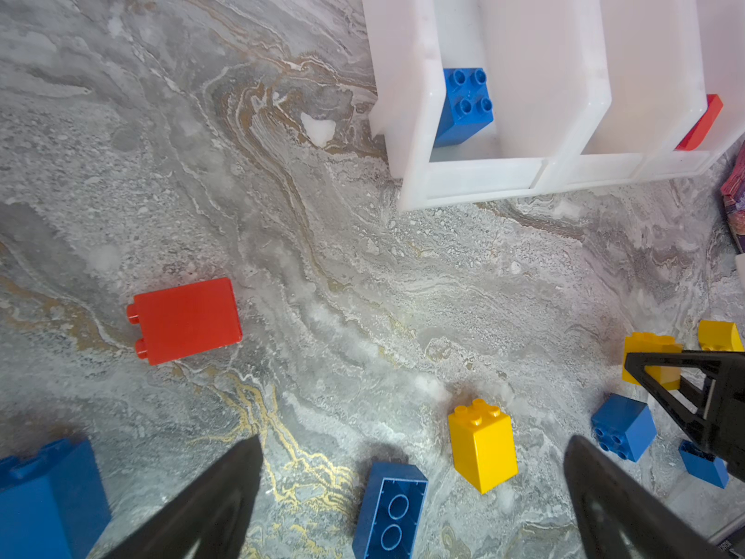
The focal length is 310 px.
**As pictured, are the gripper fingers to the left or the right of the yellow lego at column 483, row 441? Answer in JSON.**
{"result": "left"}

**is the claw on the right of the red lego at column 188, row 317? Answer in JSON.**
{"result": true}

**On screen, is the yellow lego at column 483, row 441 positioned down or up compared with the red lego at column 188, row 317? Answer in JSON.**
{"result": "down"}

